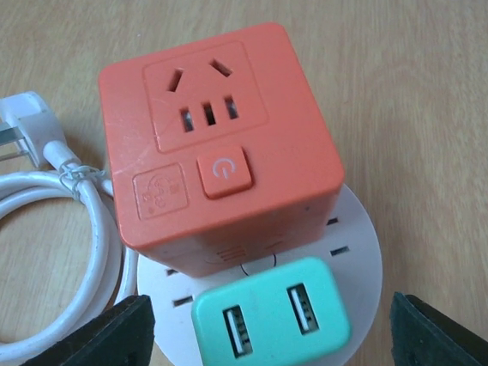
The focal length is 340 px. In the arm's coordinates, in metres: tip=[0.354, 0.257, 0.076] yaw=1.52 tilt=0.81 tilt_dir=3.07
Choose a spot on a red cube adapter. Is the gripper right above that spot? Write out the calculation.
Red cube adapter: pixel (228, 170)
Spot straight below the gripper: (270, 314)
Error right in the image ≈ -0.011 m
Error up in the image ≈ 0.033 m
Image right, in the arm's axes = (cos(yaw), sin(yaw)) = (cos(1.52), sin(1.52)) = (0.051, 0.999)
Image up, in the arm's axes = (-sin(yaw), cos(yaw)) = (-0.999, 0.051)
Move = error right × image right + error up × image up = -0.011 × (0.051, 0.999) + 0.033 × (-0.999, 0.051) = (-0.034, -0.009) m
New position = tip + move = (0.354, 0.257) + (-0.034, -0.009) = (0.320, 0.248) m
Length of the move = √((-0.034)² + (-0.009)²) = 0.035 m
Lined up (within 0.02 m)? 0.035 ≥ 0.02, so no
